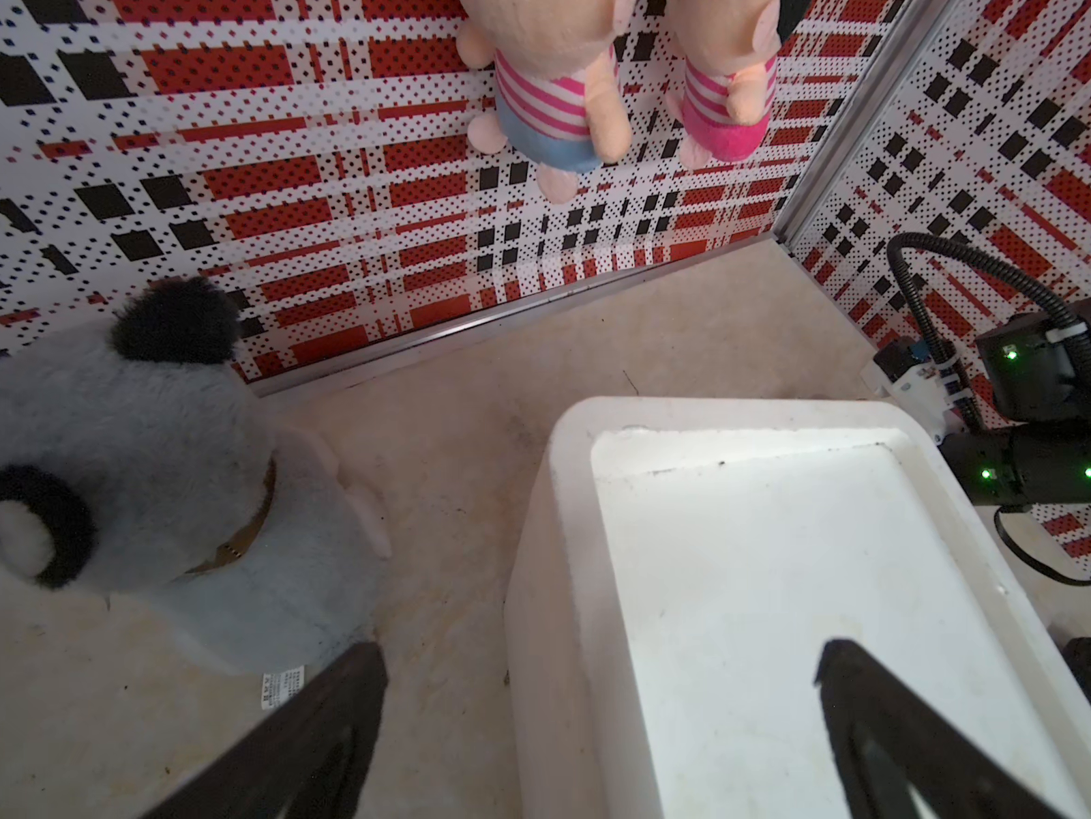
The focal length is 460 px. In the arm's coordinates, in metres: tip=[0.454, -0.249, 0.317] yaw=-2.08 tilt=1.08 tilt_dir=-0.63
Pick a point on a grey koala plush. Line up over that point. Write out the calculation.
Grey koala plush: pixel (123, 476)
Where the gripper would land: (580, 677)
Offset right in the image ≈ -0.173 m
Offset up in the image ≈ 0.070 m
Image right, in the arm's axes = (cos(yaw), sin(yaw)) = (cos(-2.08), sin(-2.08)) = (-0.487, -0.873)
Image up, in the arm's axes = (-sin(yaw), cos(yaw)) = (0.873, -0.487)
Move = offset right · image right + offset up · image up = -0.173 · (-0.487, -0.873) + 0.070 · (0.873, -0.487) = (0.145, 0.117) m
New position = tip + move = (0.454, -0.249) + (0.145, 0.117) = (0.599, -0.132) m
Distance to move = √(0.145² + 0.117²) = 0.186 m
Lined up already (within 0.02 m)? 0.186 ≥ 0.02, so no
